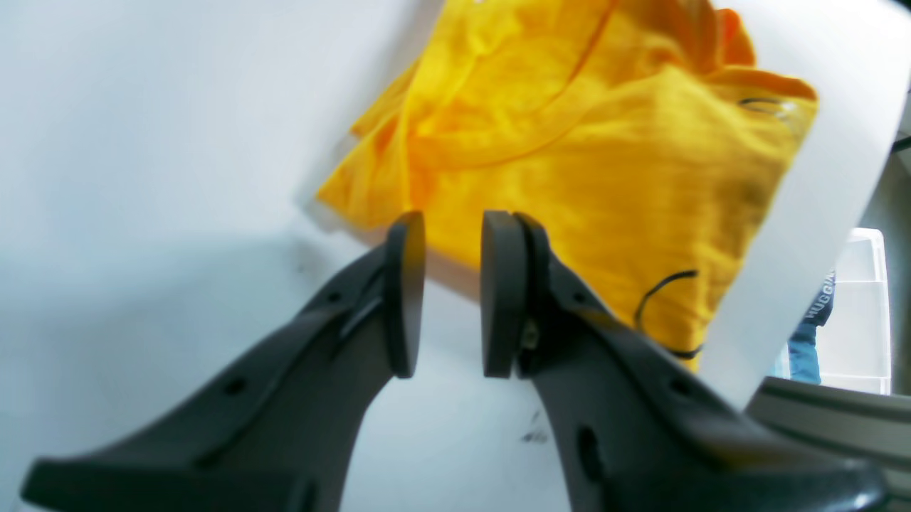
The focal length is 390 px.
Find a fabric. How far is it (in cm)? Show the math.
Location: (589, 114)
Edges: (415, 64), (766, 211)
Size in the image = √((766 - 415)² + (211 - 64)²) = 381 px
Real size ≈ 18.8 cm
Depth = focal length × real size / size in the image = 390 × 18.8 / 381 = 19.2 cm
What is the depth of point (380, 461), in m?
0.183
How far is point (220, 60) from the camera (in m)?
0.180
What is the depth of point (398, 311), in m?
0.091
